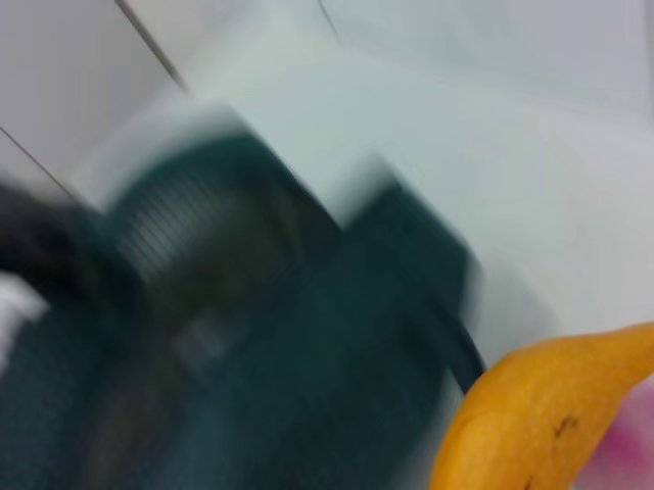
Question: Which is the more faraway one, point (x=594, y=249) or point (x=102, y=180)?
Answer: point (x=102, y=180)

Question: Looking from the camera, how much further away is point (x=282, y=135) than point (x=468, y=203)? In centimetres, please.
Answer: ~16.1 centimetres

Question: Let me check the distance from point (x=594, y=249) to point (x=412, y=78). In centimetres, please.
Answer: ~24.8 centimetres

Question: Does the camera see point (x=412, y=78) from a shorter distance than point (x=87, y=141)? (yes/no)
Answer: yes

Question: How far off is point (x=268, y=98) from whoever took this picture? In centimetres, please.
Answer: ~65.3 centimetres

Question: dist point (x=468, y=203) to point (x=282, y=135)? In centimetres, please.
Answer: ~23.1 centimetres

